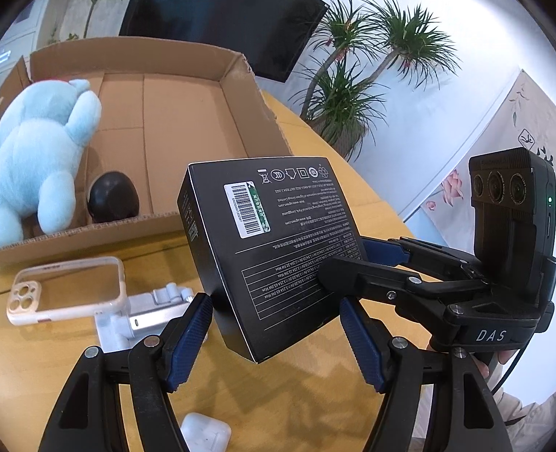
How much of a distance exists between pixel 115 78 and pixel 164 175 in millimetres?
234

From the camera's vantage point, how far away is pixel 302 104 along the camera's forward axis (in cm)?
151.7

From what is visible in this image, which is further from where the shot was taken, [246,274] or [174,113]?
[174,113]

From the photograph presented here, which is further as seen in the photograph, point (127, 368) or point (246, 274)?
point (246, 274)

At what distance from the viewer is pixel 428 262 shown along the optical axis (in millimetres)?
141

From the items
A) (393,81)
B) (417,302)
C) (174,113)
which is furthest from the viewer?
(393,81)

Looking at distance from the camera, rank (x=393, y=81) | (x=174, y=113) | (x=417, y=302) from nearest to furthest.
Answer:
1. (x=417, y=302)
2. (x=174, y=113)
3. (x=393, y=81)

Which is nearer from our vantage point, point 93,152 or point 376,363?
point 376,363

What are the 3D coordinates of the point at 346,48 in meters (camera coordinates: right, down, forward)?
(0.445, -1.150, 1.070)

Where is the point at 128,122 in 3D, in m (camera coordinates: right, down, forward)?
(-0.220, -0.158, 0.254)

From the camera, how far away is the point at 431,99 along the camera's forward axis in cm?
123.3

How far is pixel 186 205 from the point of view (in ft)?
0.38

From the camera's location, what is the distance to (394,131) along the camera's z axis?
1504mm

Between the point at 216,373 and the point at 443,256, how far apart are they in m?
0.23

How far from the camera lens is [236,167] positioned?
11.8cm

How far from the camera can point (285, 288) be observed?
11.1cm

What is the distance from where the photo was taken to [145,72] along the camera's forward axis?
29.1 centimetres

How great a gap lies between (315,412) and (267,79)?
1699mm

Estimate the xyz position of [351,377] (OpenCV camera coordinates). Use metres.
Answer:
(0.099, 0.198, 0.237)

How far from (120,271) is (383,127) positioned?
1.89 metres

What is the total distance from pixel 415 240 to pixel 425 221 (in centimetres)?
182.7

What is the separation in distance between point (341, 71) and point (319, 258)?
5.078 feet

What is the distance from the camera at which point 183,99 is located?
32.7 centimetres
